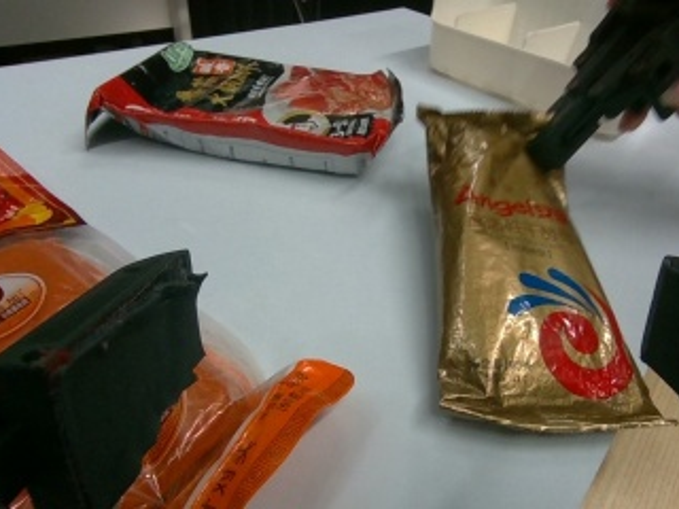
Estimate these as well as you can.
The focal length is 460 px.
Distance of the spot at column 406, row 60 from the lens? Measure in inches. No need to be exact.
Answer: 20
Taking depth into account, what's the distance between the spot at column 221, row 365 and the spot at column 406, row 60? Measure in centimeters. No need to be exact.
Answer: 43
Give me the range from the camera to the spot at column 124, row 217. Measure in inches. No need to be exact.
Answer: 10
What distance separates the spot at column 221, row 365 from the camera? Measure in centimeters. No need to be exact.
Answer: 18
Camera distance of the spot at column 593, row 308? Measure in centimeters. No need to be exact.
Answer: 20
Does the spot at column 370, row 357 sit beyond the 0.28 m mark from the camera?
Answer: No.
